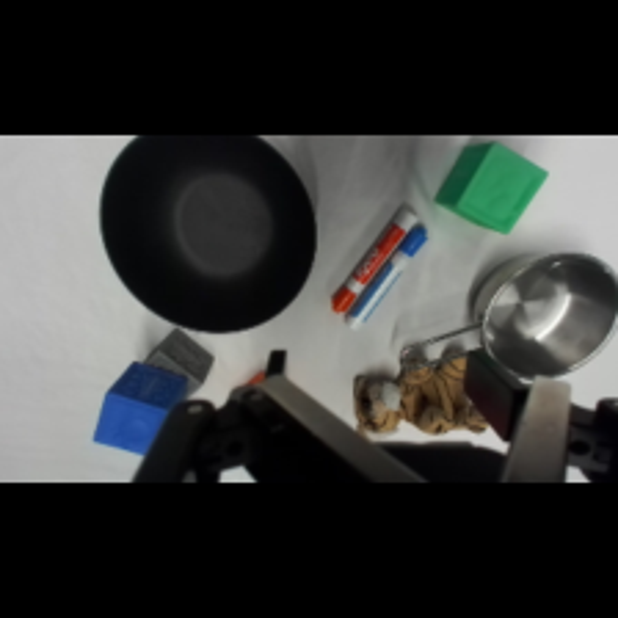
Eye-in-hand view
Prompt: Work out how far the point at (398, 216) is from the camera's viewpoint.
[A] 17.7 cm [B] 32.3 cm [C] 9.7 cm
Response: B

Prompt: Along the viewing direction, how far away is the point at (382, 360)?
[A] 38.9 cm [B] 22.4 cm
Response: A

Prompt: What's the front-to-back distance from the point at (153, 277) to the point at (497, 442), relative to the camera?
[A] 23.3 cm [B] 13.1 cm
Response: B

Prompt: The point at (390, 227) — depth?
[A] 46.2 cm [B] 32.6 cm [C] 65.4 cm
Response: B

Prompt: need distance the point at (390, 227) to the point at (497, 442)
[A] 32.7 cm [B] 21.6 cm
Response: A

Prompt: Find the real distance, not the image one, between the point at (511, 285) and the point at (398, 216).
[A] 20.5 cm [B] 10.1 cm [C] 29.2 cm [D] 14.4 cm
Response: D

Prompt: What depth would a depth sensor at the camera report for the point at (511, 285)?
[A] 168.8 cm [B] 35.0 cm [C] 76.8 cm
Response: B

